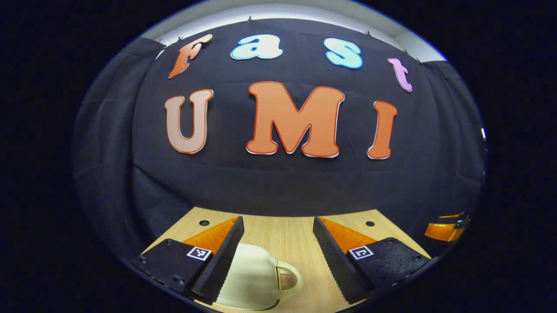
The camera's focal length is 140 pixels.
How far is the wooden table at (283, 230) from where the picture was taken?
Answer: Around 61.9cm
Give me the depth of the surface at (361, 115).
Answer: Around 45.9cm
Checking: how far is the surface at (262, 229) from my camera right now?
Answer: Around 62.3cm
The surface at (363, 170) — depth?
Answer: Around 53.0cm
